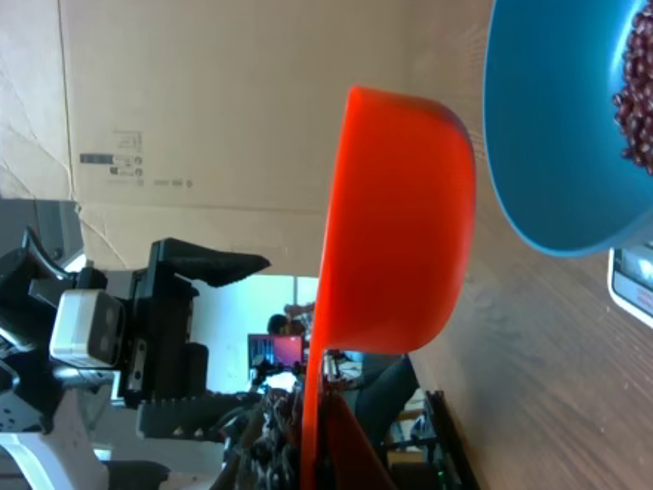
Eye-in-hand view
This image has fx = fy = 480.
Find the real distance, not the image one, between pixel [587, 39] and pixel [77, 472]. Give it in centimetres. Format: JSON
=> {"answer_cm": 56.2}
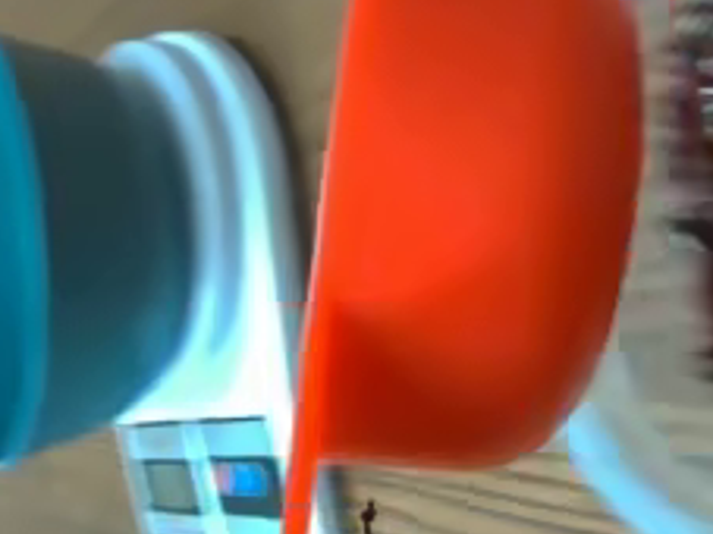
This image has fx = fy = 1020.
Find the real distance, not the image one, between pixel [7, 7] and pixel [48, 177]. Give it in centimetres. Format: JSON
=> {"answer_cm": 40.9}
